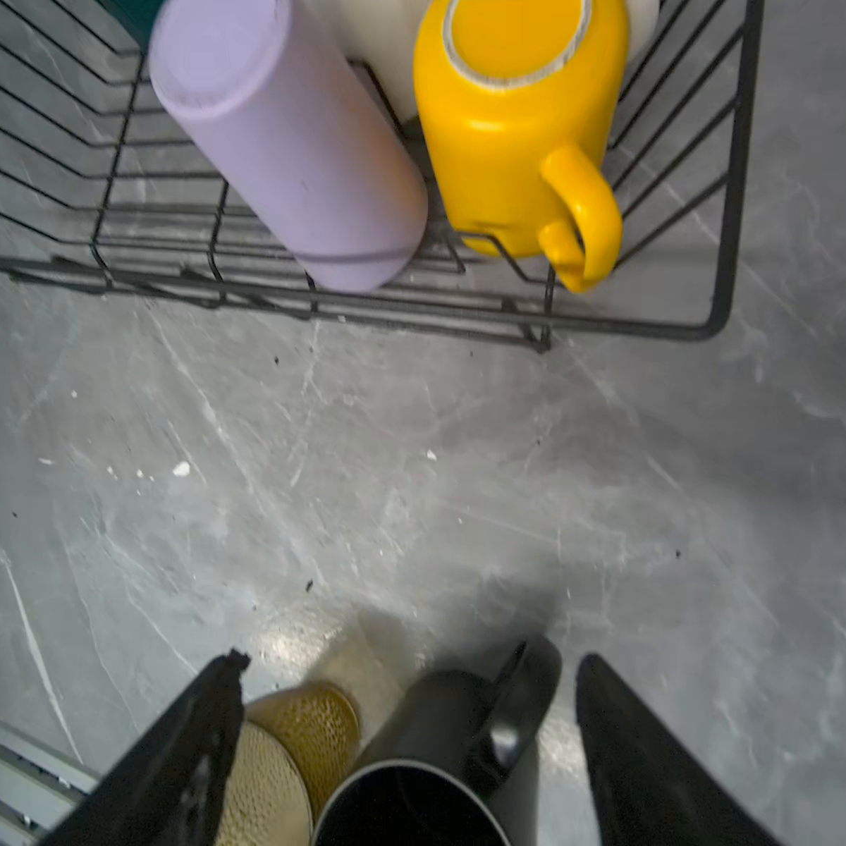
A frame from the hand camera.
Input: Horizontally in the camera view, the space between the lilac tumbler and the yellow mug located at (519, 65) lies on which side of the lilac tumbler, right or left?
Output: right
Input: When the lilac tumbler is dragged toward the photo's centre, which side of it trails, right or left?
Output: left
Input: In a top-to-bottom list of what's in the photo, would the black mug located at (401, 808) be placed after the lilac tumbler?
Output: yes
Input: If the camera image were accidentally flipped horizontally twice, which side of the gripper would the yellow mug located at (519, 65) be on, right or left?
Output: right
